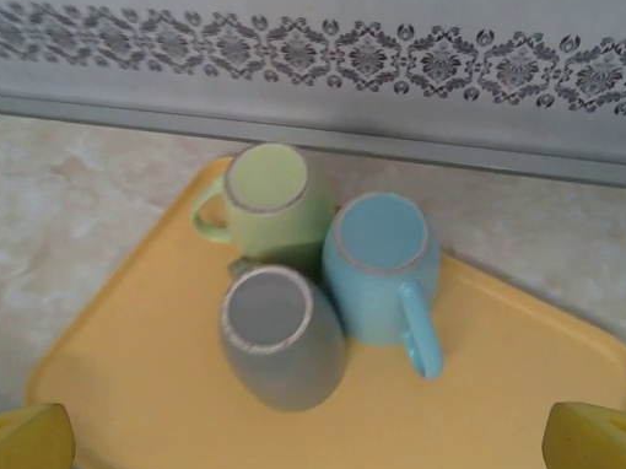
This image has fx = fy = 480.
[request] Is the pale green mug @ 269,197 sitting left or right of the fingertips?
[reply] left
[request] whats the distance gripper tips -> the smooth orange-yellow tray @ 490,436
(in mm) Number only.
[reply] 272
[request] What's the forward offset of the light blue mug @ 379,262 from the fingertips along the tool axis in mm? Number only.
[reply] 173
[request] Is the grey mug @ 279,340 less than 100mm away from the gripper tips or not? True or false?
[reply] False.
[request] If you want to line up with the light blue mug @ 379,262, is it a left or a right move?
[reply] right
[request] What's the camera depth reading for the pale green mug @ 269,197 in mm? Number only.
[reply] 304
